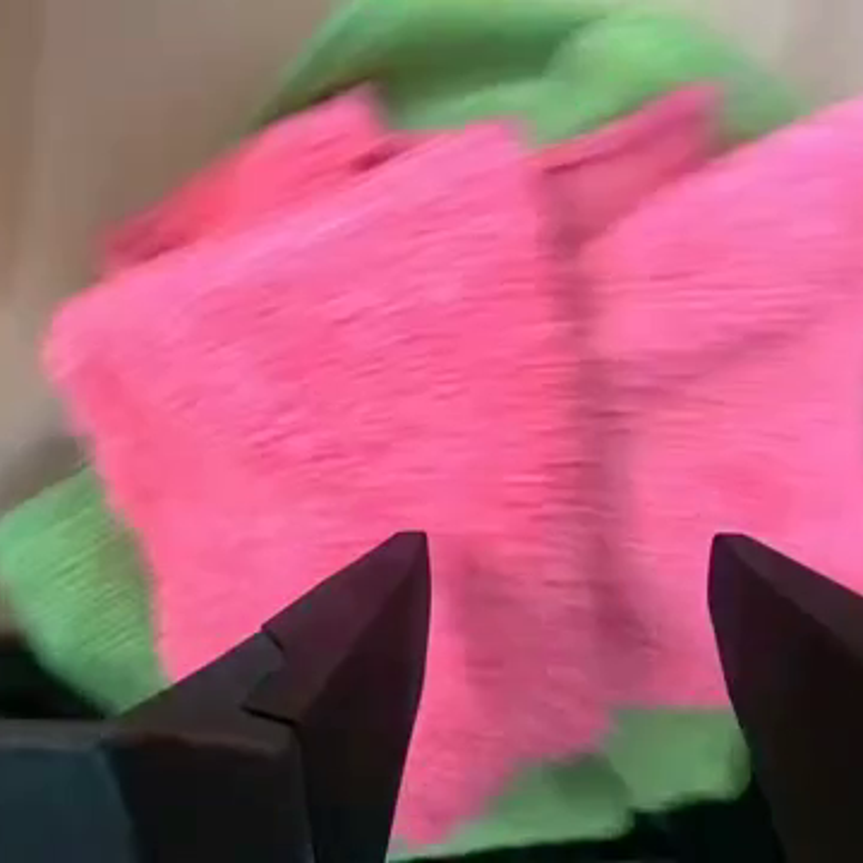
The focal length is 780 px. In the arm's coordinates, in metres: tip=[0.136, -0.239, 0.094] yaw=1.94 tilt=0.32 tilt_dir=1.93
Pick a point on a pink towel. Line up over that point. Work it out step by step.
Pink towel: pixel (504, 387)
Going straight down, the gripper lands at: (499, 474)
Offset right in the image ≈ 0.001 m
Offset up in the image ≈ 0.016 m
Image right, in the arm's axes = (cos(yaw), sin(yaw)) = (cos(1.94), sin(1.94)) = (-0.361, 0.933)
Image up, in the arm's axes = (-sin(yaw), cos(yaw)) = (-0.933, -0.361)
Move = offset right * image right + offset up * image up = 0.001 * (-0.361, 0.933) + 0.016 * (-0.933, -0.361) = (-0.015, -0.005) m
Goal = tip + move = (0.136, -0.239) + (-0.015, -0.005) = (0.121, -0.244) m
Length of the move = sqrt((-0.015)^2 + (-0.005)^2) = 0.016 m
Already lined up (within 0.02 m)? 0.016 < 0.02, so yes
